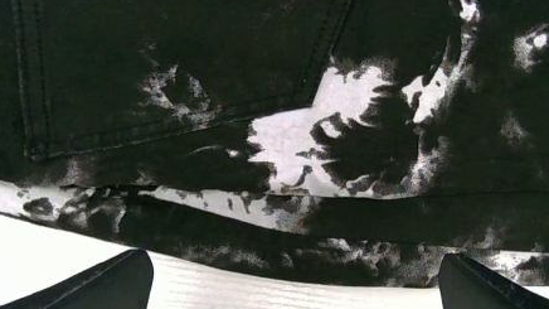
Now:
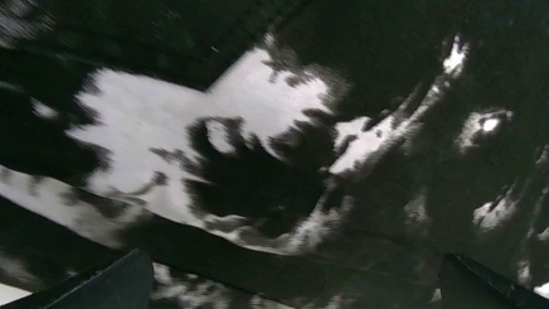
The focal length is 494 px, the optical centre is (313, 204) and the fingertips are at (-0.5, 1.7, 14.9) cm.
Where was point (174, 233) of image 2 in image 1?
[337, 210]
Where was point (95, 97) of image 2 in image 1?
[255, 136]
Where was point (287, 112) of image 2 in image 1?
[363, 95]
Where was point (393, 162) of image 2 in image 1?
[465, 100]
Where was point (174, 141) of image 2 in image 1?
[307, 144]
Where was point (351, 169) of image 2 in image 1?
[431, 116]
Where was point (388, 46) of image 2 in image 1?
[408, 24]
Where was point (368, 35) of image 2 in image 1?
[388, 25]
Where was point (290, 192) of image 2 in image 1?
[391, 146]
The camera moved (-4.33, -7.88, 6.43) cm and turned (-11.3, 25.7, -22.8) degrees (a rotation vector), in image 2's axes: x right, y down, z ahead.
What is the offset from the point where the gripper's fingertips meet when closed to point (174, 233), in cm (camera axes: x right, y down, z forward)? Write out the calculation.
Same point in image 1: (337, 210)
Lens distortion: small
With the camera's turn undone = (337, 210) rotated by (11.3, -25.7, 22.8) degrees = (124, 71)
Disparity in y = 71 − 233 = -162 px
Pixels from centre = 71 − 204 = -133 px
Depth = (focal length × move down − pixels from centre × move ahead) ÷ disparity = (494 × (-7.88) − (-133) × 6.43) ÷ (-162) = (-3892.72 − (-855.19)) ÷ (-162) = -3037.53 ÷ (-162) = 18.8 cm
Right of the camera = (x − centre x) × depth ÷ focal length = (174 − 313) × 18.8 ÷ 494 = -5.3 cm
Down from the camera = (y − centre y) × depth ÷ focal length = (233 − 204) × 18.8 ÷ 494 = 1.1 cm
From the fingertips = (right, down, depth) − fingertips = (-5.3, 1.1, 18.8) − (-0.5, 1.7, 14.9) = (-4.8, -0.6, 3.9) cm
Between the fingers? no
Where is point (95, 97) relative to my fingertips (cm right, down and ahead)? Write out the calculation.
Same point in image 1: (255, 136)
Lens distortion: small
With the camera's turn undone = (255, 136) rotated by (11.3, -25.7, 22.8) degrees = (58, -58)
Disparity in y = -58 − 97 = -155 px
Pixels from centre = -58 − 204 = -262 px
Depth = (focal length × move down − pixels from centre × move ahead) ÷ disparity = (494 × (-7.88) − (-262) × 6.43) ÷ (-155) = (-3892.72 − (-1684.66)) ÷ (-155) = -2208.06 ÷ (-155) = 14.2 cm
Right of the camera = (x − centre x) × depth ÷ focal length = (95 − 313) × 14.2 ÷ 494 = -6.3 cm
Down from the camera = (y − centre y) × depth ÷ focal length = (97 − 204) × 14.2 ÷ 494 = -3.1 cm
From the fingertips = (right, down, depth) − fingertips = (-6.3, -3.1, 14.2) − (-0.5, 1.7, 14.9) = (-5.8, -4.8, -0.7) cm
Between the fingers? no
